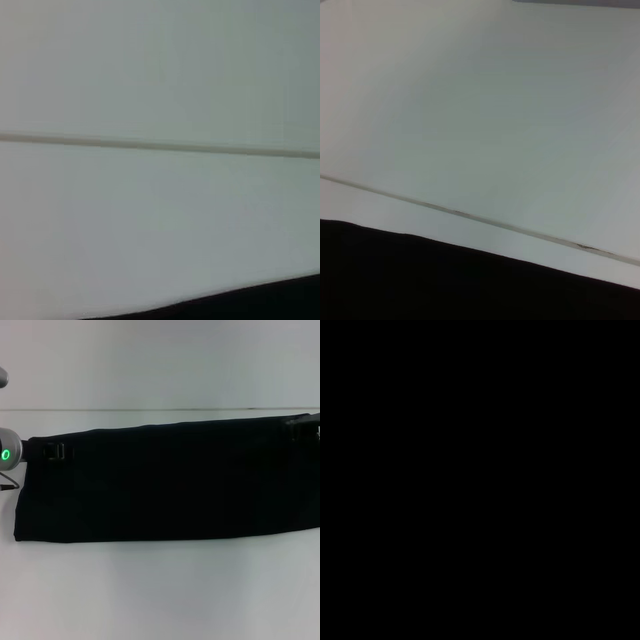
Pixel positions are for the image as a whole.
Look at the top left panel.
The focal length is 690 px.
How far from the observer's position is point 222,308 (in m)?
0.24

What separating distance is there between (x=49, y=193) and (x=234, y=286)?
7.6 centimetres

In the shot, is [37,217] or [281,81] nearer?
[37,217]

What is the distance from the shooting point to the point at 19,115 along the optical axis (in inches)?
11.11

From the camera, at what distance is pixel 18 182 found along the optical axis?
261 mm

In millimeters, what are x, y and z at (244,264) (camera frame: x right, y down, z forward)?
(31, 39, 257)

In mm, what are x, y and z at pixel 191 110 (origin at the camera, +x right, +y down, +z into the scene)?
(14, -22, 303)

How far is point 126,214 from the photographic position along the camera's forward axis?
0.857ft

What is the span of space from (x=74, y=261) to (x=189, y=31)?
142mm

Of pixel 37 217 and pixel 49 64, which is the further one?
pixel 49 64

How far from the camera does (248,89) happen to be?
31.9 cm

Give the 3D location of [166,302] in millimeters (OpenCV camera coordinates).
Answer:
(2, 49, 240)

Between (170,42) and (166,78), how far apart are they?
25 millimetres

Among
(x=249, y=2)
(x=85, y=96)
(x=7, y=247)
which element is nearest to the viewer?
(x=7, y=247)

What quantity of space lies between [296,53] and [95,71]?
105mm

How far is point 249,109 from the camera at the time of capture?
31.1 centimetres

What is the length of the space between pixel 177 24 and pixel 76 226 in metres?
0.13

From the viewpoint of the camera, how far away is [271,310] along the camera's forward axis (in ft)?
0.81

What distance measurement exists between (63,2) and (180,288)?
6.20 inches

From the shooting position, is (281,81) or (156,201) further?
(281,81)

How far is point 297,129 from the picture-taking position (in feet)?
1.01

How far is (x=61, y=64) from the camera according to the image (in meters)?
0.30

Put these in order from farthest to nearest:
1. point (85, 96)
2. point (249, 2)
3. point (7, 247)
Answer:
point (249, 2)
point (85, 96)
point (7, 247)
